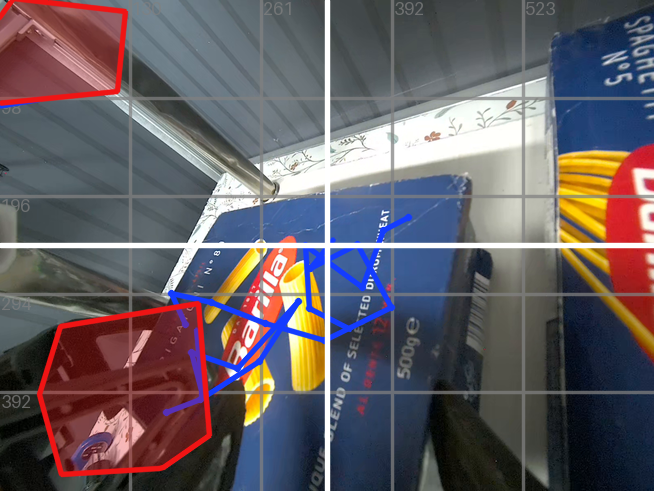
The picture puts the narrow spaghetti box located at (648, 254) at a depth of 3.7 inches.
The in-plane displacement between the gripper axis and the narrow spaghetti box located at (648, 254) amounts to 4.2 inches right and 1.6 inches up.
